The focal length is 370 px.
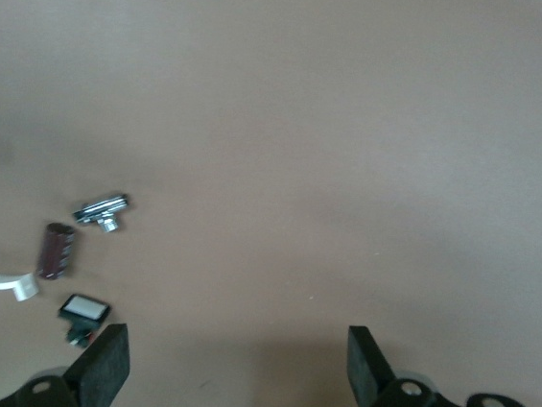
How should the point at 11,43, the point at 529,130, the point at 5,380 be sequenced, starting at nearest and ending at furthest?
1. the point at 11,43
2. the point at 529,130
3. the point at 5,380

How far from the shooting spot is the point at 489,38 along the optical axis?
40.0 cm

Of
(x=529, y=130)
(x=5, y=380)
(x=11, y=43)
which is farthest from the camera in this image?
(x=5, y=380)

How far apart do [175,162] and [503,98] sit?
371 mm

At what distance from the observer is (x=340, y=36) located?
39.2cm

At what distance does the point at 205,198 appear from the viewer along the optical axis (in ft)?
1.401

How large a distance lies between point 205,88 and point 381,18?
198mm

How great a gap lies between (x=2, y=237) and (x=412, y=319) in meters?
0.511

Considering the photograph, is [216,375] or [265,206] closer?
[265,206]

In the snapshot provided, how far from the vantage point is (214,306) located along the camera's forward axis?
0.459m

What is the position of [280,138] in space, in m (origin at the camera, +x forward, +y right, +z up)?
(0.415, 0.010, 0.072)

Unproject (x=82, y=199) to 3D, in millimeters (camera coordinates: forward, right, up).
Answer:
(422, -219, 5)

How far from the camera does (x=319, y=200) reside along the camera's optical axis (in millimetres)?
433

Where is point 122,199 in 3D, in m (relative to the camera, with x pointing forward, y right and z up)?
(0.409, -0.166, 0.005)

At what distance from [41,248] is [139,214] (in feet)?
0.419

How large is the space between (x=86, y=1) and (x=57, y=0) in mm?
31

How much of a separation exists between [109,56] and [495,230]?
483 mm

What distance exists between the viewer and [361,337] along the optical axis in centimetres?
14.3

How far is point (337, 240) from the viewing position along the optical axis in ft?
1.459

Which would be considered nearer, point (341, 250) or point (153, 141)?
point (153, 141)

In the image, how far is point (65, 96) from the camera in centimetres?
39.6

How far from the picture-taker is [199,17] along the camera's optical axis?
1.256ft

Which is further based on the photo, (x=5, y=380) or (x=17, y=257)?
(x=5, y=380)
